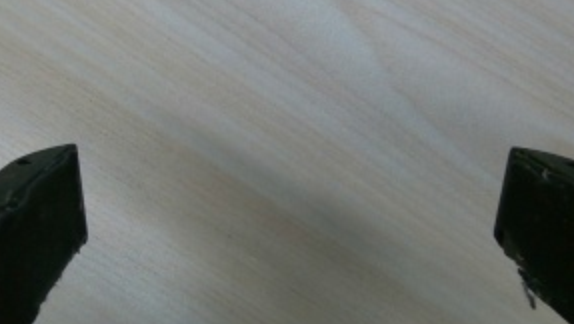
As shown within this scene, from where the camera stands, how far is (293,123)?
143 millimetres

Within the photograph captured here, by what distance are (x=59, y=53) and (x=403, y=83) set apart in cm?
11.5

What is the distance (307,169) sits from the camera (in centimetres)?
14.3

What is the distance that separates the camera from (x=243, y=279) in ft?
0.458

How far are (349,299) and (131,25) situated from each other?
114 mm

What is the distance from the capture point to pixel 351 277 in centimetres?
14.3

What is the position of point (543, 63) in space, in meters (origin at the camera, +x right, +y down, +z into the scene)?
(0.086, -0.034, 0.151)

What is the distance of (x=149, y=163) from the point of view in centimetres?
13.8

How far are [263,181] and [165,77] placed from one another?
47 mm

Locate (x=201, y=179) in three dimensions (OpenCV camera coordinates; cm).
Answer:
(-2.8, 0.5, 14.0)

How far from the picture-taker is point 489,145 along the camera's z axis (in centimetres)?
14.9

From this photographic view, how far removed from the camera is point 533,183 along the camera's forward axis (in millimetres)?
86

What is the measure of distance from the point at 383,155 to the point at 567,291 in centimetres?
7.1

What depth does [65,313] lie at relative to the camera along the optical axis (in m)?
0.134

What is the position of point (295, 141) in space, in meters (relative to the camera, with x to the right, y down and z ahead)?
(0.002, -0.007, 0.143)

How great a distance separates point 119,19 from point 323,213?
0.094 metres

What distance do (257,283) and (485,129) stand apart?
0.090 m

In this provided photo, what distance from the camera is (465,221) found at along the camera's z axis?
147 mm
